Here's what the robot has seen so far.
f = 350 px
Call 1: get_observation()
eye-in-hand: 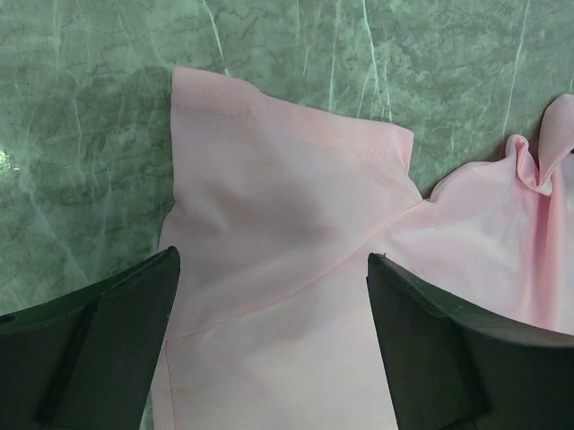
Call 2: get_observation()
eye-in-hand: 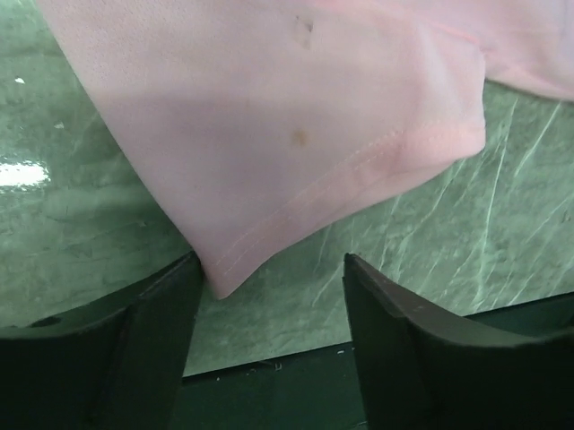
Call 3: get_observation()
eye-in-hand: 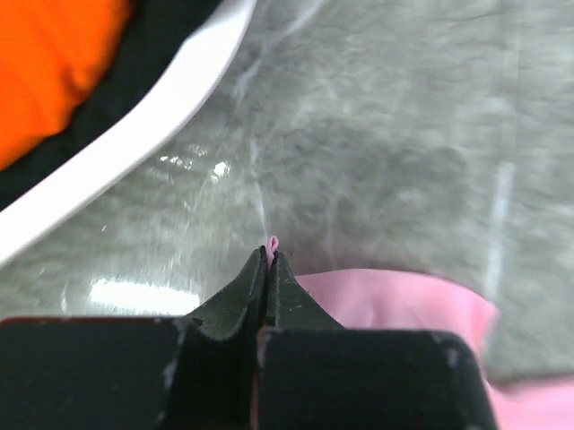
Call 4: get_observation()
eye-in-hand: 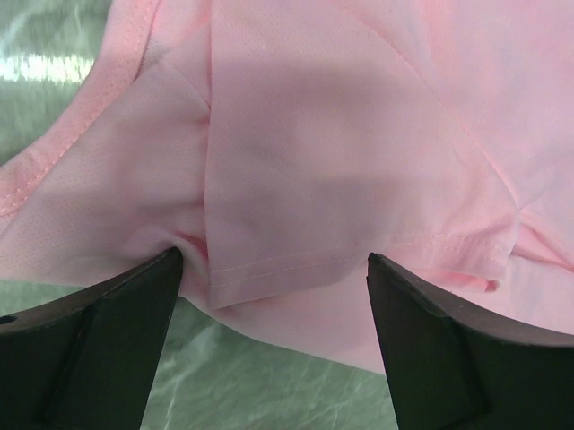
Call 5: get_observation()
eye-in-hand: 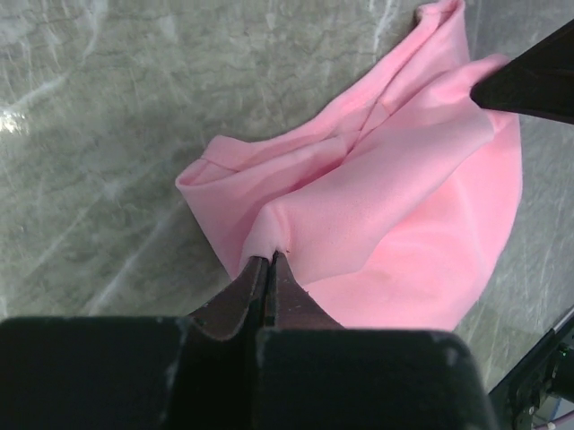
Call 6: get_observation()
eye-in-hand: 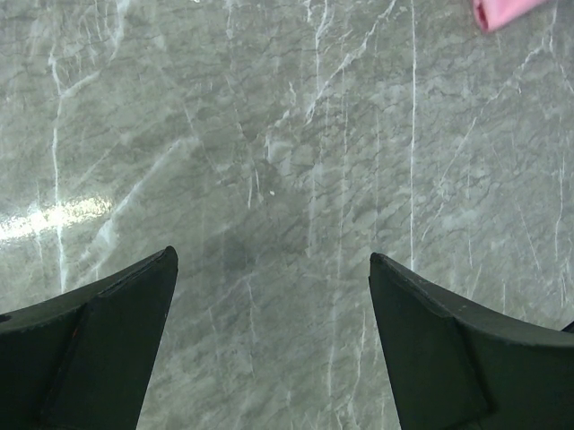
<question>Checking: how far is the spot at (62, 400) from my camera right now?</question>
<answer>~3.0 inches</answer>
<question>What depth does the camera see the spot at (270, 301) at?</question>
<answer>~10.7 inches</answer>
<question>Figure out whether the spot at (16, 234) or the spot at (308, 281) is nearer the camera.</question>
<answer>the spot at (16, 234)</answer>
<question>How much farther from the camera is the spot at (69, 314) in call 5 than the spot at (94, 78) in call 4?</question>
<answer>1.1 inches</answer>
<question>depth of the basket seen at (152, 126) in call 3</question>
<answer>~3.2 inches</answer>
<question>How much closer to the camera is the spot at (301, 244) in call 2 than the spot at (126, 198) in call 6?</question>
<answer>2.5 inches</answer>
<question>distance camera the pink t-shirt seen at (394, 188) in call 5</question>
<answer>~6.5 inches</answer>
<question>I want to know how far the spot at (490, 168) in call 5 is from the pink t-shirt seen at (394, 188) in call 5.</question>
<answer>~3.7 inches</answer>
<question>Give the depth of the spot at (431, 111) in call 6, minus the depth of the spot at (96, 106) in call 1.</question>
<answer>8.1 inches</answer>
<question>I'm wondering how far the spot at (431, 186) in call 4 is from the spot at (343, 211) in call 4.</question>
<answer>~2.0 inches</answer>
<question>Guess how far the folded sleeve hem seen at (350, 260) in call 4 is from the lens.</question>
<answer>~7.0 inches</answer>
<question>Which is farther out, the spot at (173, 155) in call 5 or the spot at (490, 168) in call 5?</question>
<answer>the spot at (490, 168) in call 5</answer>
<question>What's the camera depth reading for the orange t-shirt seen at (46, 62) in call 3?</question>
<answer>~3.8 inches</answer>
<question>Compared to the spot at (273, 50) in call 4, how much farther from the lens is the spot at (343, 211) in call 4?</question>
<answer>~1.2 inches</answer>
